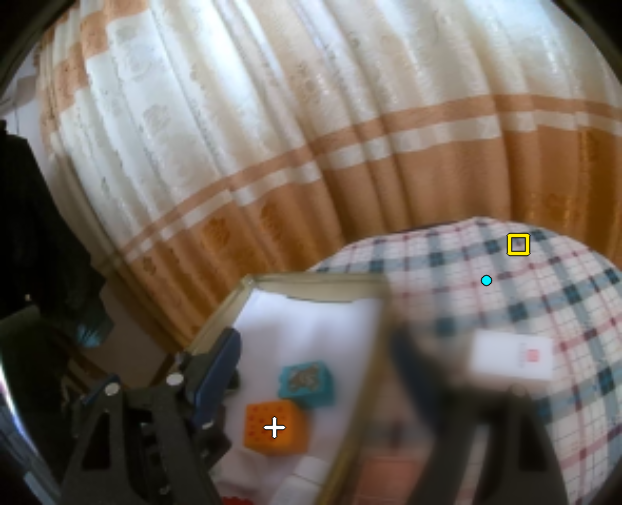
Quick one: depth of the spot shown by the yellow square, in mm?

Roughly 224mm from the viewpoint.

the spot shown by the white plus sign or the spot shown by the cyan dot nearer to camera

That would be the spot shown by the white plus sign.

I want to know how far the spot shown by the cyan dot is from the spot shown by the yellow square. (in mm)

Estimated: 81mm.

